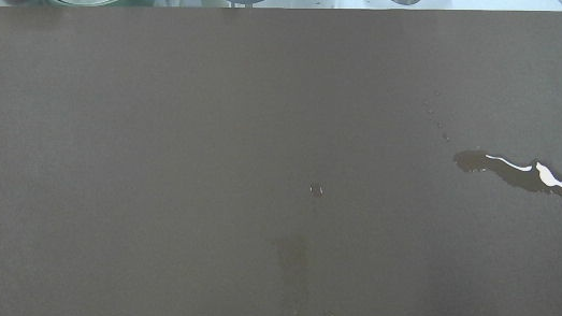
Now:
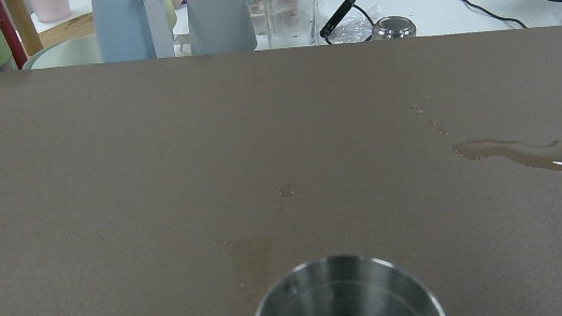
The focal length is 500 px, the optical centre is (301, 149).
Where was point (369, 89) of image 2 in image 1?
[388, 77]
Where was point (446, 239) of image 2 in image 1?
[438, 250]
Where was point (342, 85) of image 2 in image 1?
[364, 69]
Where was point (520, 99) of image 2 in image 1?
[516, 106]
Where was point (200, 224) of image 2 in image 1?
[249, 218]
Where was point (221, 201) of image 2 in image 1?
[264, 196]
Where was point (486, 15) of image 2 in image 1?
out of view
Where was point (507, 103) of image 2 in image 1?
[504, 110]
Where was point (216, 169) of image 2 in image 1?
[257, 160]
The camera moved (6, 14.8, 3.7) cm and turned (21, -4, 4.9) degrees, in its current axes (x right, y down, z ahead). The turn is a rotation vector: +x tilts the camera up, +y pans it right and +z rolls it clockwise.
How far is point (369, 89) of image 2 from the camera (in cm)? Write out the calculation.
Same point in image 1: (388, 77)
Lens distortion: small
Corrected for the turn = (388, 77) rotated by (-21, 4, -4.9) degrees = (427, 254)
Shift in y = 254 - 89 = 165 px
Pixels from centre = 254 - 149 = 105 px
Depth = (focal length * move down - pixels from centre * move ahead) / shift = (500 * 14.8 - 105 * 3.7) / 165 = (7400 - 388.5) / 165 = 7011.5 / 165 = 42.5 cm
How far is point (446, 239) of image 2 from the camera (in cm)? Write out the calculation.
Same point in image 1: (438, 250)
Lens distortion: small
Corrected for the turn = (438, 250) rotated by (-21, 4, -4.9) degrees = (520, 455)
Shift in y = 455 - 239 = 216 px
Pixels from centre = 455 - 149 = 306 px
Depth = (focal length * move down - pixels from centre * move ahead) / shift = (500 * 14.8 - 306 * 3.7) / 216 = (7400 - 1132.2) / 216 = 6267.8 / 216 = 29.0 cm
